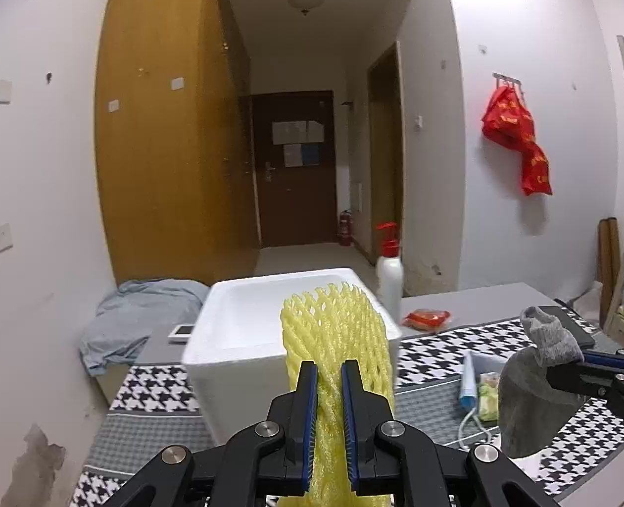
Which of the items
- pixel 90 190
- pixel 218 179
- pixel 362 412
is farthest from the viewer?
pixel 218 179

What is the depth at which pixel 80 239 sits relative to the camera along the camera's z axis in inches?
44.12

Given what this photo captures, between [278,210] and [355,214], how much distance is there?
0.989 meters

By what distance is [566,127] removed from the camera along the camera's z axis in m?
1.284

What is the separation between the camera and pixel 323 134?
373.8 centimetres

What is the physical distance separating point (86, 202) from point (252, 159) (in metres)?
2.737

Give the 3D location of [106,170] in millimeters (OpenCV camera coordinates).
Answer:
(-1051, -460, 1263)

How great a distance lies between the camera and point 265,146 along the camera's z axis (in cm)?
371.6

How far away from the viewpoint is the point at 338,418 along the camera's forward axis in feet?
0.351

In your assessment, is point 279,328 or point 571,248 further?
point 571,248

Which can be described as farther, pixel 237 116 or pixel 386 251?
pixel 237 116

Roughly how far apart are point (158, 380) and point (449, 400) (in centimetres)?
44.3

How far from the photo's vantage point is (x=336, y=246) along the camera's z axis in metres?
3.911

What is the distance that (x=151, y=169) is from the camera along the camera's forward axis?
1301 mm

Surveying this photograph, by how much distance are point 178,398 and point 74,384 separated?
1.004 meters

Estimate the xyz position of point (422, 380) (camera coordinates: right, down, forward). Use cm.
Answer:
(15.9, 17.9, 39.0)

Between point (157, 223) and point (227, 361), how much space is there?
4.561 ft

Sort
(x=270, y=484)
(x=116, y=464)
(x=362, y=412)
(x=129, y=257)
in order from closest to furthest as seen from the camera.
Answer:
(x=270, y=484), (x=362, y=412), (x=116, y=464), (x=129, y=257)

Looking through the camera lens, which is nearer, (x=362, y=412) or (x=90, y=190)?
(x=362, y=412)

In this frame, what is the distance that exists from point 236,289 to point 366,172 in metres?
2.916

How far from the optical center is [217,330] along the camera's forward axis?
27.8cm

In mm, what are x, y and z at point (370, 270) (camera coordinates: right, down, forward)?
(591, 163, 3025)

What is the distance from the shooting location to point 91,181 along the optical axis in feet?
3.995
